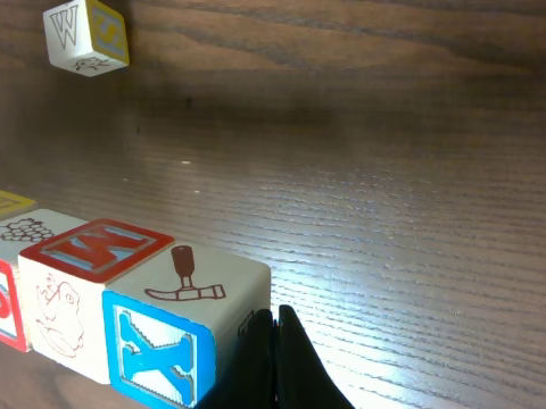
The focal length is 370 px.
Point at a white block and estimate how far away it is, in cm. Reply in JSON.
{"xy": [83, 24], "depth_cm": 18.9}
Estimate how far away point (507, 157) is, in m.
0.158
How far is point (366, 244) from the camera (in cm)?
18.1
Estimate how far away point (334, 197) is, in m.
0.184
